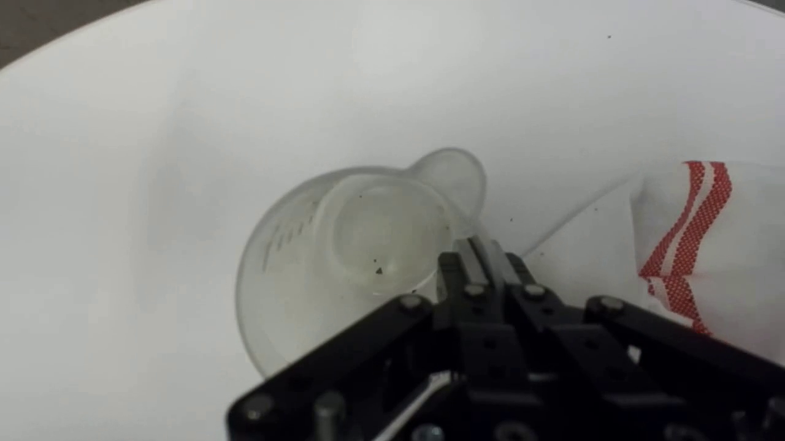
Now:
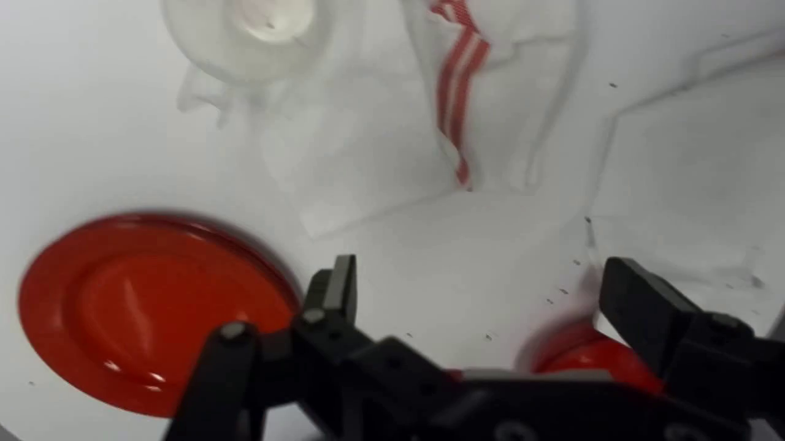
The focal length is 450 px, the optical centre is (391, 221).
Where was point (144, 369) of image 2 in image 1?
out of view
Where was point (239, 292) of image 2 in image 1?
out of view
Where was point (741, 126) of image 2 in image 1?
out of view
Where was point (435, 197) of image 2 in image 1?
out of view
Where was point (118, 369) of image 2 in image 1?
out of view
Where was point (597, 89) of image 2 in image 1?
out of view
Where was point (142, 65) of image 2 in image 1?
[201, 284]
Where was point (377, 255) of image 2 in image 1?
out of view
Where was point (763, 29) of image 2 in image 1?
out of view
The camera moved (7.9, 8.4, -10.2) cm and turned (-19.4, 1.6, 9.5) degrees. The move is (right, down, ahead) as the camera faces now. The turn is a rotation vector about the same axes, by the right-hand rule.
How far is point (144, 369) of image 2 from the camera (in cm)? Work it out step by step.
Same point in image 1: out of view, so can't triangulate
Depth by eye ≈ 46.5 cm
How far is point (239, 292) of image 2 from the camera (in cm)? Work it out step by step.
Same point in image 1: out of view, so can't triangulate
Depth by eye ≈ 41.5 cm
